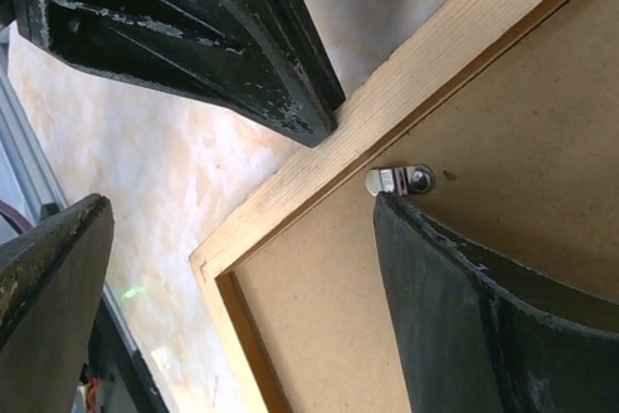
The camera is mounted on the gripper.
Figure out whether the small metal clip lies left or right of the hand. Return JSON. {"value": "right"}
